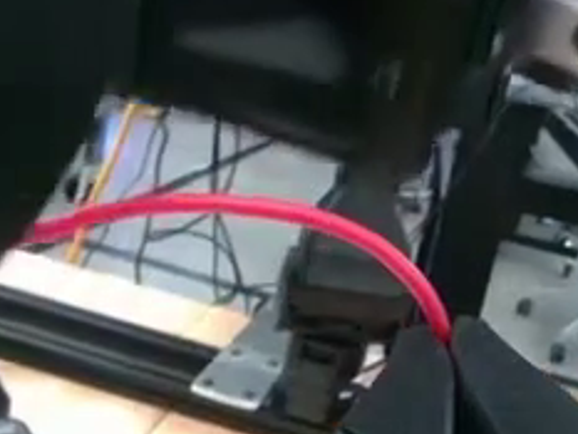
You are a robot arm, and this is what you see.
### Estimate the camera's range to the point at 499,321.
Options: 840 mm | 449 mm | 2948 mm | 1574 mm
2948 mm

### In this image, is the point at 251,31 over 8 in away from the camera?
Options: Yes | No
No

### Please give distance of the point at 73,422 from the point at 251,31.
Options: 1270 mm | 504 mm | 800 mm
504 mm

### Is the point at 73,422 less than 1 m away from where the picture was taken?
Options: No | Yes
Yes

